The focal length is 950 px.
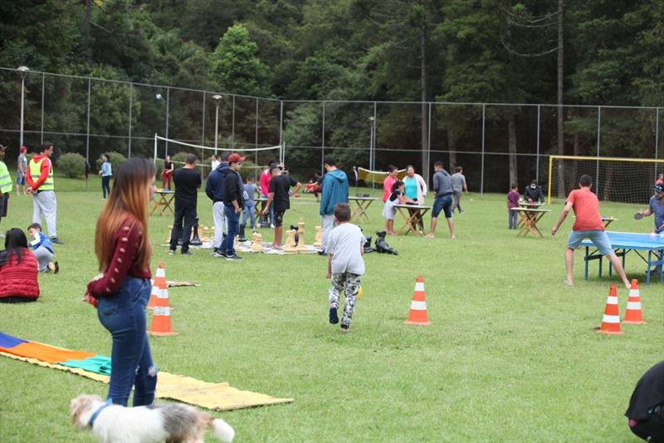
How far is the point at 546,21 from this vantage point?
5775 centimetres

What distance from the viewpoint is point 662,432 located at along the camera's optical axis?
6.24 meters

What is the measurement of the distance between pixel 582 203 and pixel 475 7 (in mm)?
44711

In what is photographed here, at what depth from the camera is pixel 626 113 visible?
4625cm

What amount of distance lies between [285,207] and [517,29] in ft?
132

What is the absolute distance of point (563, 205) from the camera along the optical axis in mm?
41594

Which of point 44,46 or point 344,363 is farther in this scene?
point 44,46

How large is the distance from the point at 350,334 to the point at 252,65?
64324 millimetres

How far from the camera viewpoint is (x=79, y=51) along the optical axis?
208 feet

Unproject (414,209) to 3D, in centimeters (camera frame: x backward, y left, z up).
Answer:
(-2484, -216, 30)

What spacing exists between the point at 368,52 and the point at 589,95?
20343 millimetres

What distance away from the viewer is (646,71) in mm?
49719

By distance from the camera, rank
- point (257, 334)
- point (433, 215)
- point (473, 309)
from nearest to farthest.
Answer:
point (257, 334), point (473, 309), point (433, 215)

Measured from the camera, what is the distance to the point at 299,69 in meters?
73.8

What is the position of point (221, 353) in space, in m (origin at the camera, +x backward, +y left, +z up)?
(-9.38, 1.09, -1.30)

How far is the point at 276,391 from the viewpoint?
787 cm

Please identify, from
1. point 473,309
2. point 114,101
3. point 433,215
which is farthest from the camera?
point 114,101

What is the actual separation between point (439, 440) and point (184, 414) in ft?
6.39

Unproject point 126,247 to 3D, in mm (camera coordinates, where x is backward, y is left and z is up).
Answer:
(-5617, 1213, -152)

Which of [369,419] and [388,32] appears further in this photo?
[388,32]

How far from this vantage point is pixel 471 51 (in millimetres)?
58281

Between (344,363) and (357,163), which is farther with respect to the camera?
(357,163)

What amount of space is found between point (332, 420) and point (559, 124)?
151 feet
